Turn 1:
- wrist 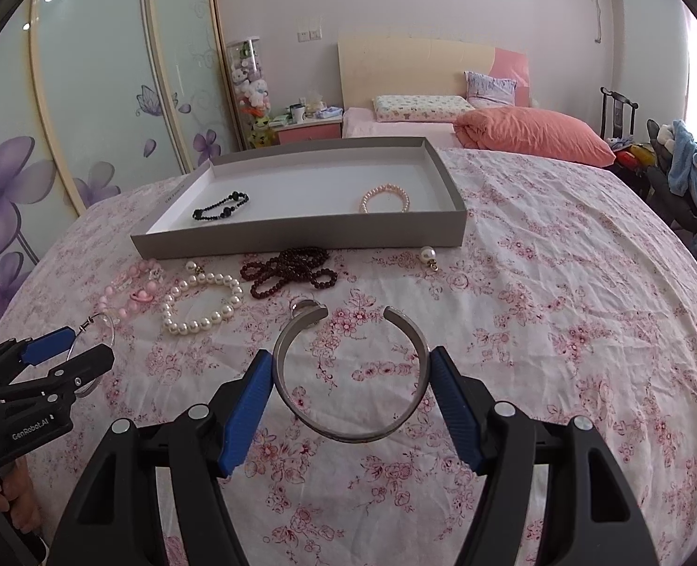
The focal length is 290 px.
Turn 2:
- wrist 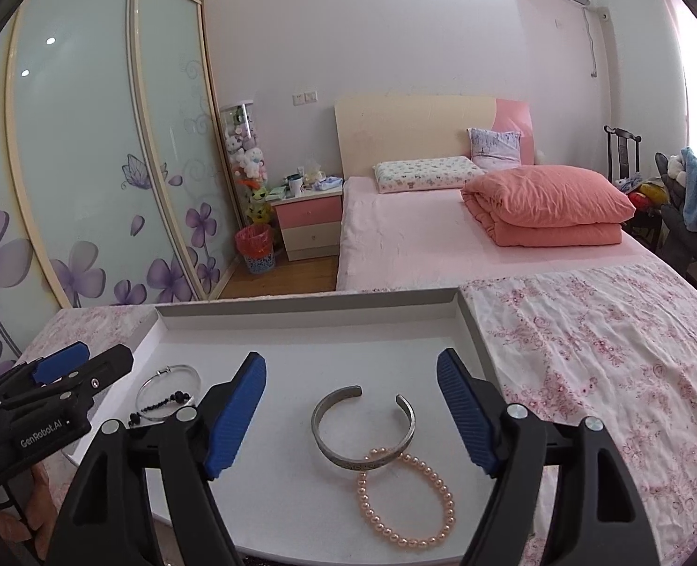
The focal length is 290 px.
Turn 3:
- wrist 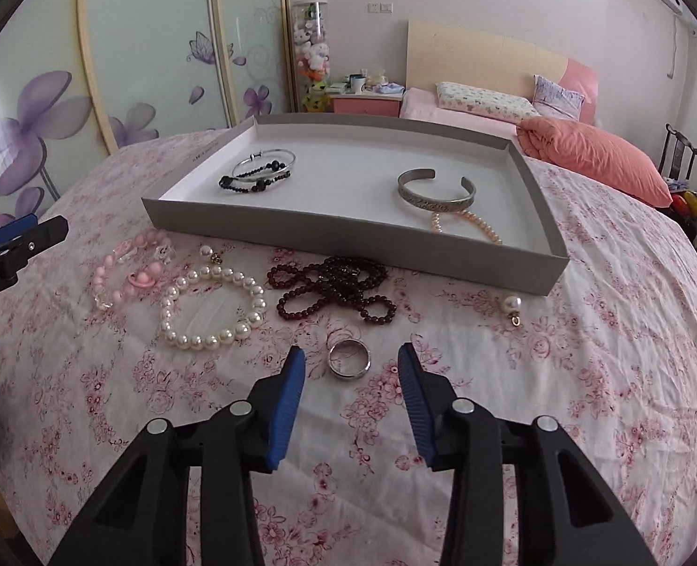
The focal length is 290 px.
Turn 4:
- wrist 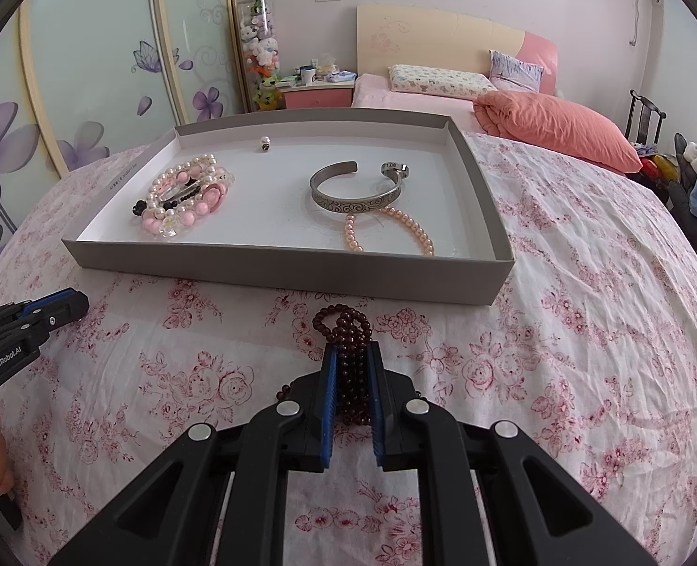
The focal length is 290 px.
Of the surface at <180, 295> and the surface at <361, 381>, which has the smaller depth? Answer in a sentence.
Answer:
That would be the surface at <361, 381>.
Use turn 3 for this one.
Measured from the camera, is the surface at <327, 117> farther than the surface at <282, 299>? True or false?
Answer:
true
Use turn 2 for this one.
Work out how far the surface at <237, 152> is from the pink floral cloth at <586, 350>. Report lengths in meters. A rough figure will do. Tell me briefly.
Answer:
About 2.09 m, straight-line.
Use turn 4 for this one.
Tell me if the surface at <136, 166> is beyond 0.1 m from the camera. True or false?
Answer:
true
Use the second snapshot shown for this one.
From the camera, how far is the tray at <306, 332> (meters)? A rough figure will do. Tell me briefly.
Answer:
Looks like 0.27 m.
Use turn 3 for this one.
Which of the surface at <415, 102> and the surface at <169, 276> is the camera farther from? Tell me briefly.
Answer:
Looks like the surface at <415, 102>.
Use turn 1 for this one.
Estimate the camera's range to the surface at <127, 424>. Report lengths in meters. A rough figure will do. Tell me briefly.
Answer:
Looks like 0.06 m.
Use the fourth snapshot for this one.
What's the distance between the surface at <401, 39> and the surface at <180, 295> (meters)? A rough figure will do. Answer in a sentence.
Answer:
It's about 2.11 m.
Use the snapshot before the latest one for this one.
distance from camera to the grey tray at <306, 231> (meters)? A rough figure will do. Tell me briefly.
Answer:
Approximately 0.18 m.
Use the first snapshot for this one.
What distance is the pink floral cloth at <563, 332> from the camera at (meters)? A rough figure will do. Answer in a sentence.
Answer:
The camera is 0.16 m from the pink floral cloth at <563, 332>.
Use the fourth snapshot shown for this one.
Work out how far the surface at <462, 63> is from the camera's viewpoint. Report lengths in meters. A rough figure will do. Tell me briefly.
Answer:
1.46 m.
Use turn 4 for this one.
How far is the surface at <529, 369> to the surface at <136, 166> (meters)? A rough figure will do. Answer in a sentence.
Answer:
I get 0.38 m.
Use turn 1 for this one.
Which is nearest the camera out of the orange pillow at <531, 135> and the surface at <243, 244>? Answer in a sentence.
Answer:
The closer one is the surface at <243, 244>.
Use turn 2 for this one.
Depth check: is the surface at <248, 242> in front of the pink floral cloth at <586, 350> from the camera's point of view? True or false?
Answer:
false
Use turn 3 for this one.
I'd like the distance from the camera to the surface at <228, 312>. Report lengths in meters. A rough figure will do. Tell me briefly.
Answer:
0.16 m, roughly.
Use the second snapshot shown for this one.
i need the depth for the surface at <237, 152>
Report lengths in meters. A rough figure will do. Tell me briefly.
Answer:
Estimated at 1.76 m.
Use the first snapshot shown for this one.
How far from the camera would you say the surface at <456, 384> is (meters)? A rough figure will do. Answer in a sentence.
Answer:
It's roughly 0.09 m from the lens.
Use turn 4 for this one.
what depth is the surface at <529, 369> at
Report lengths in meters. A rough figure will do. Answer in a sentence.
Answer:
I'd estimate 0.12 m.
